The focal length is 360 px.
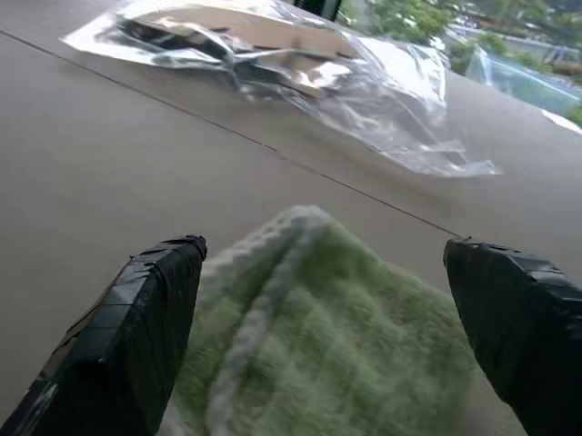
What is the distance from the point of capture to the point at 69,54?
0.282 metres

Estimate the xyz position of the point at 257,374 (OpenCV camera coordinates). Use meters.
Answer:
(-0.009, 0.046, 0.108)

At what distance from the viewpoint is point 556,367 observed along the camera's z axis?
0.204 ft

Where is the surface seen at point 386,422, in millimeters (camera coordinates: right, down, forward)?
(29, 60, 106)

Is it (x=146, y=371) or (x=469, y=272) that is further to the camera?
(x=469, y=272)

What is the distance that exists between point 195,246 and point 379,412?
73 millimetres

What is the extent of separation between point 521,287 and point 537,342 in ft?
0.034

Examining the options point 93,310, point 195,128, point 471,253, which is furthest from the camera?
point 195,128

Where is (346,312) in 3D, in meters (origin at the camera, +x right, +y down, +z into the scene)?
(0.021, 0.034, 0.130)

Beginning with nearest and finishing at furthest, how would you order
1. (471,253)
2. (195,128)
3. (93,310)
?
(93,310), (471,253), (195,128)

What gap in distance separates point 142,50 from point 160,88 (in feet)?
0.193

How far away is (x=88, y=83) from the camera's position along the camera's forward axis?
261mm

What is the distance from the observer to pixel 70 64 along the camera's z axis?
0.274m

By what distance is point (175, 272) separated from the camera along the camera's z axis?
0.254 feet

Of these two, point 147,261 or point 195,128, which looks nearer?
point 147,261

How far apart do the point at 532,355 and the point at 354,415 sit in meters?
0.057

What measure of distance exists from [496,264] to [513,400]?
27mm

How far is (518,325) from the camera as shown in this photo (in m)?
0.070

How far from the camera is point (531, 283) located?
67mm

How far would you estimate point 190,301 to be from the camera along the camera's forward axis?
8.9 centimetres

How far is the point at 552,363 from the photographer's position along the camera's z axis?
0.063 meters

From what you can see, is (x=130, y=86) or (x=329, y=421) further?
(x=130, y=86)

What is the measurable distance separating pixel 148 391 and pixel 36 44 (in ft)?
1.088
